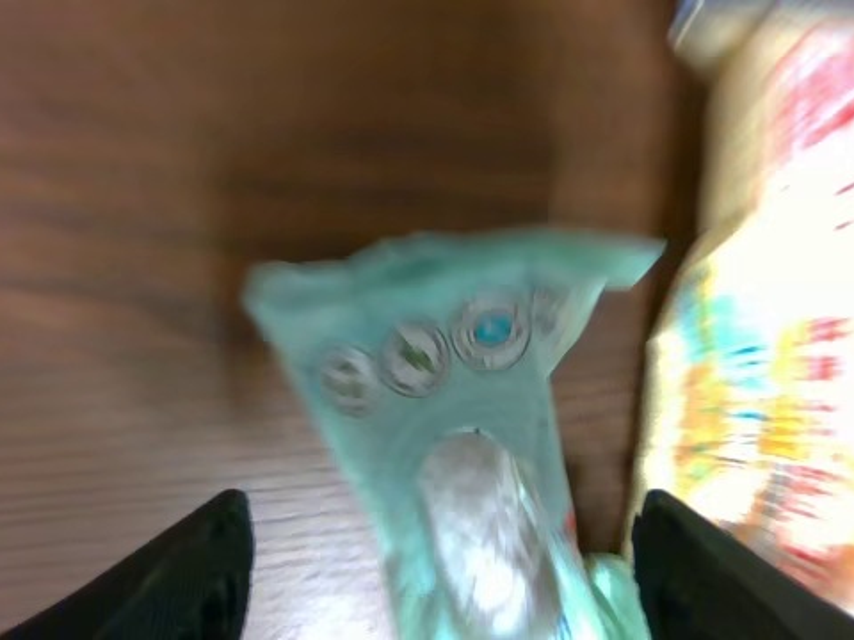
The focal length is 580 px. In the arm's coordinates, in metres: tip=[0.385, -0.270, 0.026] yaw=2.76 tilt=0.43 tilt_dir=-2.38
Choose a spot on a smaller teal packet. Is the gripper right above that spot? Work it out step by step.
Smaller teal packet: at (463, 409)
Spot straight below the gripper: (420, 496)
Error right in the picture ≈ 0.009 m
Error up in the picture ≈ 0.016 m
Picture right, in the arm's axes = (cos(yaw), sin(yaw)) = (cos(2.76), sin(2.76)) = (-0.928, 0.372)
Picture up, in the arm's axes = (-sin(yaw), cos(yaw)) = (-0.372, -0.928)
Move = error right × picture right + error up × picture up = 0.009 × (-0.928, 0.372) + 0.016 × (-0.372, -0.928) = (-0.014, -0.012) m
Goal = tip + move = (0.385, -0.270) + (-0.014, -0.012) = (0.371, -0.282) m
Length of the move = √((-0.014)² + (-0.012)²) = 0.018 m
Lined up (within 0.02 m)? 0.018 < 0.02, so yes
